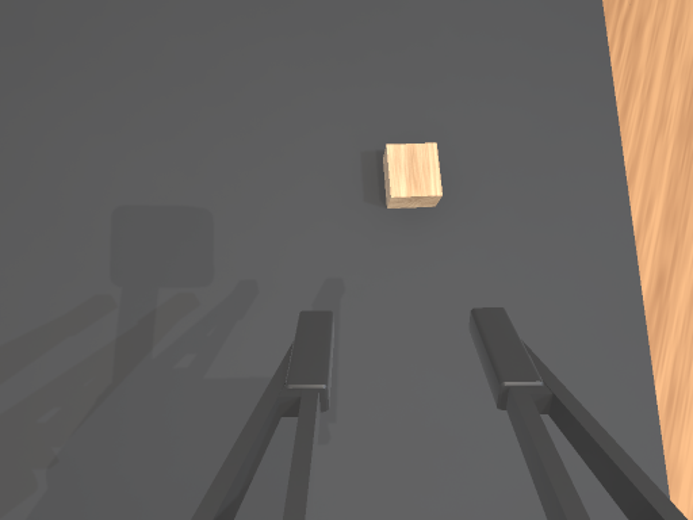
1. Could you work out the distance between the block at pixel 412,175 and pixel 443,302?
~3 in.
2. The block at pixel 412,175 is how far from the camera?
~10 in.
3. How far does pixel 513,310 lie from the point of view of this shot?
~11 in.
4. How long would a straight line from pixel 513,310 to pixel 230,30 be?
~10 in.
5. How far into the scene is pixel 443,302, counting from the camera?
~10 in.
